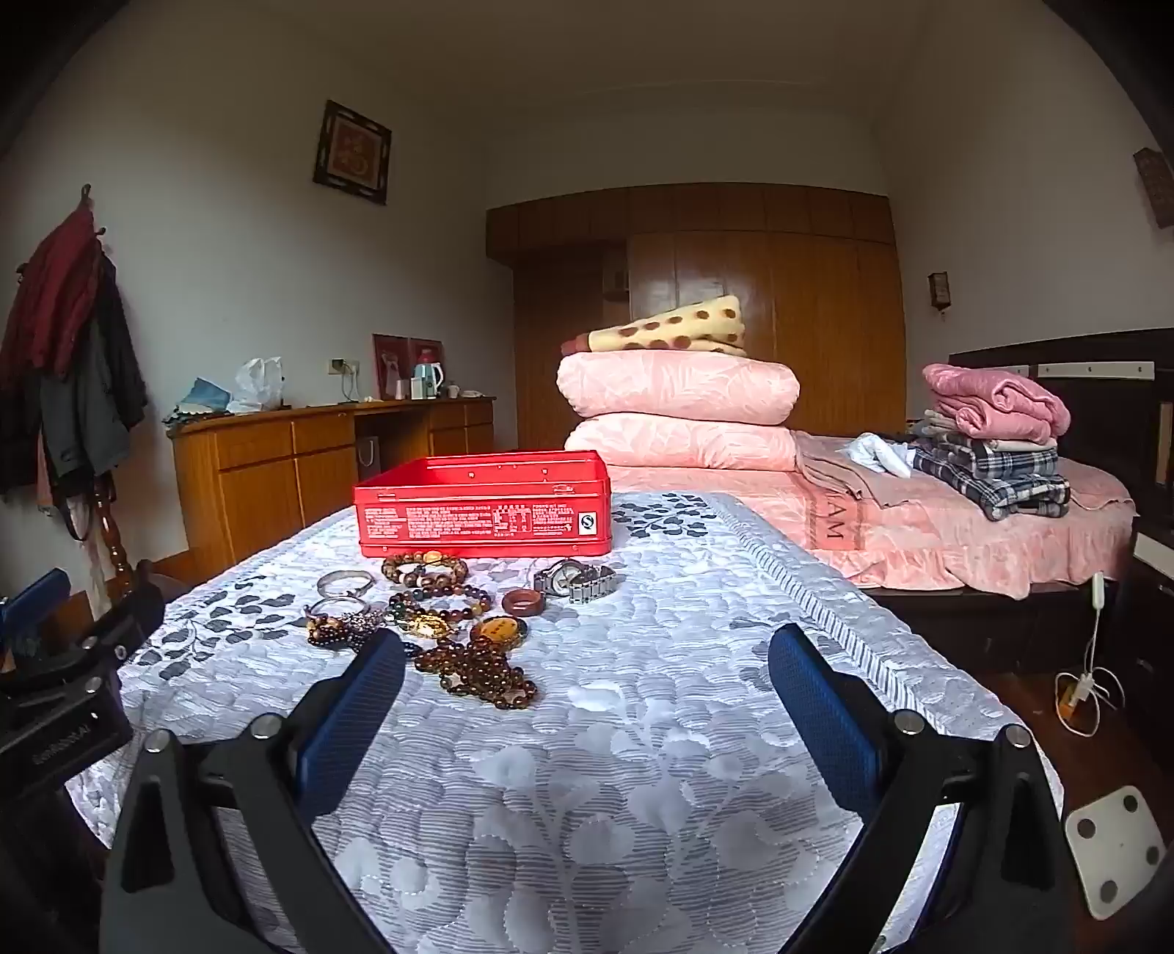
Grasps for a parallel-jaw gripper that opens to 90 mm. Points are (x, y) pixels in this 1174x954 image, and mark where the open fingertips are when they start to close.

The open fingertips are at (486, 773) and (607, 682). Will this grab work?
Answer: No

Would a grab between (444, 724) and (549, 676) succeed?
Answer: No

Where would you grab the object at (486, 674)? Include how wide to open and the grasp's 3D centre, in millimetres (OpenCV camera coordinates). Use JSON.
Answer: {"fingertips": [[398, 695], [539, 654]], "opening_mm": 79, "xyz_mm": [-58, 88, 212]}

